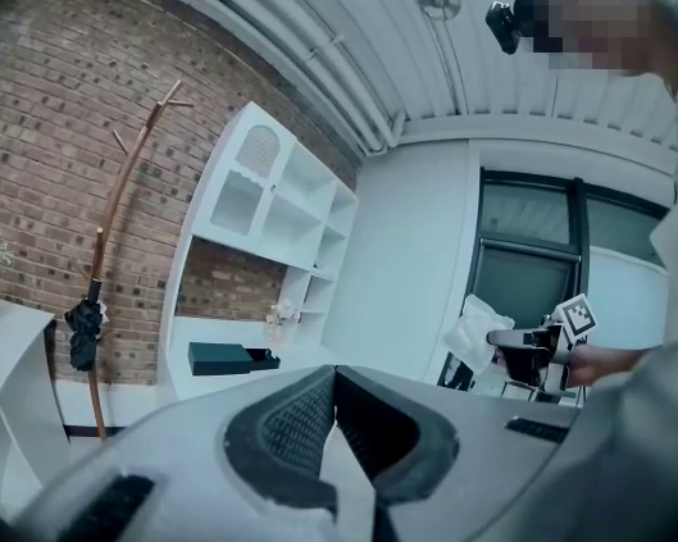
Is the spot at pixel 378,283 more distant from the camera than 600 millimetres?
Yes
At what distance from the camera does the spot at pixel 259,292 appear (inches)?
50.1
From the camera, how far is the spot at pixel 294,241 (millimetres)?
1311
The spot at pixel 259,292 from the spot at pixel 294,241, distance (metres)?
0.431
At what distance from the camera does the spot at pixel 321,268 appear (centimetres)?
137.8
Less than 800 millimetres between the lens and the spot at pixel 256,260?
No
